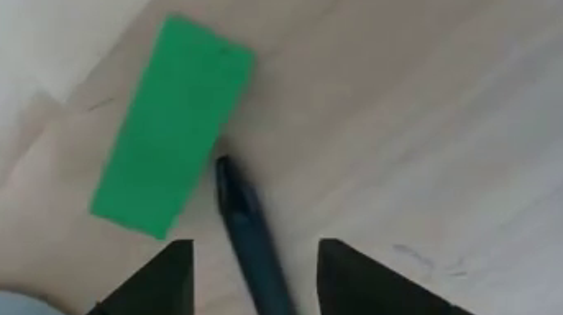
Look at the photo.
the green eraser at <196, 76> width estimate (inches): 0.7
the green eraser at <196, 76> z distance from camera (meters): 0.107
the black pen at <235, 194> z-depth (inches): 4.7
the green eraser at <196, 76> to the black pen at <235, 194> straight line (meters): 0.029
